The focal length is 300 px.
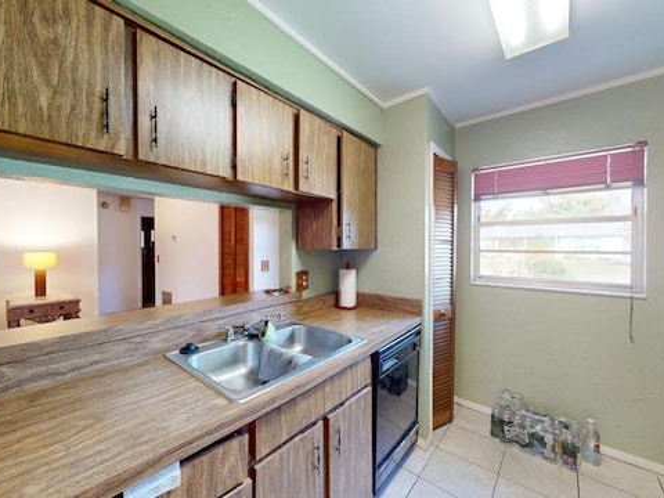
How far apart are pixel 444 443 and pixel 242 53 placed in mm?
2681

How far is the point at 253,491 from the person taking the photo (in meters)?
0.92

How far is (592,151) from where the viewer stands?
7.36 ft

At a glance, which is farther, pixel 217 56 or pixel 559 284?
pixel 559 284

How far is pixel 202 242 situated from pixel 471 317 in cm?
281

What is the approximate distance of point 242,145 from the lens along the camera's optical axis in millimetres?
1311

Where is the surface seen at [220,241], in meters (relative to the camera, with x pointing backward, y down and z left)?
(-3.06, -0.08, 1.24)

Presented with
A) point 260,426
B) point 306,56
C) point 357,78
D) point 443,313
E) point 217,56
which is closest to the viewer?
point 260,426

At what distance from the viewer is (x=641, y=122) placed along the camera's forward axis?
2124mm

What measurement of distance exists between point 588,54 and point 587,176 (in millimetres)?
773

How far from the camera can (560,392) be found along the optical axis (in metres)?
2.34

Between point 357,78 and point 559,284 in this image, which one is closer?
point 357,78

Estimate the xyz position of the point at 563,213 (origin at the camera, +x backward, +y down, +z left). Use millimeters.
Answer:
(-2366, -252, -1597)

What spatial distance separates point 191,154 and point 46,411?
0.96 metres

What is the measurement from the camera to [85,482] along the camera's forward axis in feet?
1.79

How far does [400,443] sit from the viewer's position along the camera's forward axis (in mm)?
1900

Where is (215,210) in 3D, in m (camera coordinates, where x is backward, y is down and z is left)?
(-3.09, -0.42, 1.31)

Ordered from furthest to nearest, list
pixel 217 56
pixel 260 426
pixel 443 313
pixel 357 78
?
pixel 443 313 > pixel 357 78 > pixel 217 56 > pixel 260 426

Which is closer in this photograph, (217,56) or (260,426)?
(260,426)

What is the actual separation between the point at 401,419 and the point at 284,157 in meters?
1.72

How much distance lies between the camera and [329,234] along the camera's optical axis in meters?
1.91

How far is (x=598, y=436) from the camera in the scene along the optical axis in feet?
7.31

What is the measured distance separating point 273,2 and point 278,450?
1.82 metres
